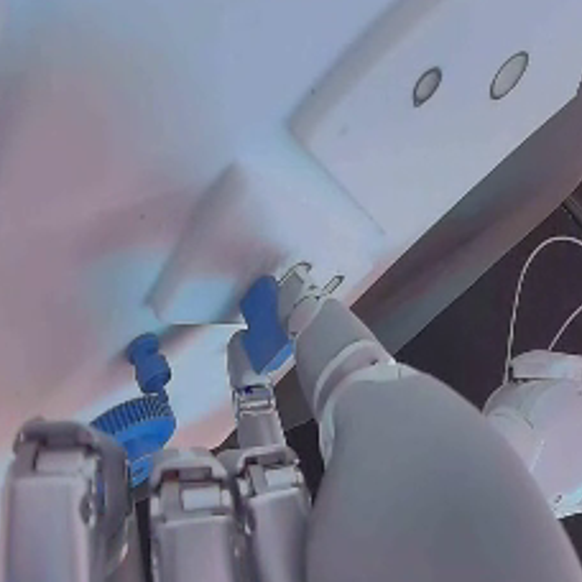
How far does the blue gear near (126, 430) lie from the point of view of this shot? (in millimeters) 148 mm
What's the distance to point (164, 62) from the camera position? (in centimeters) 6.7 cm
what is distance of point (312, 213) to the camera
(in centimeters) 13.7 cm
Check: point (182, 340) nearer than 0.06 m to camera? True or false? false
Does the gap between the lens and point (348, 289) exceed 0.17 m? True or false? true
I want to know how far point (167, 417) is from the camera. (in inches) 6.7 in
